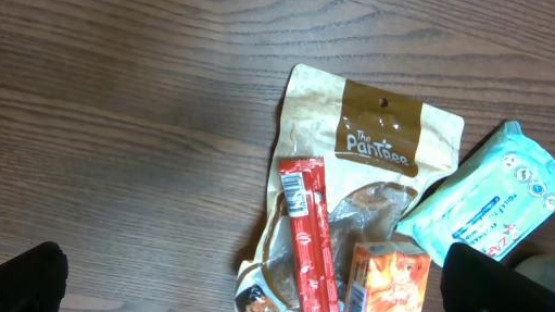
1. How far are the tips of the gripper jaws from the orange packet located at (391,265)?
19.3 centimetres.
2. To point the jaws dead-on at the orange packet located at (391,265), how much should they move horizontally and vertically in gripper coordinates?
10.1 centimetres right; 11.8 centimetres down.
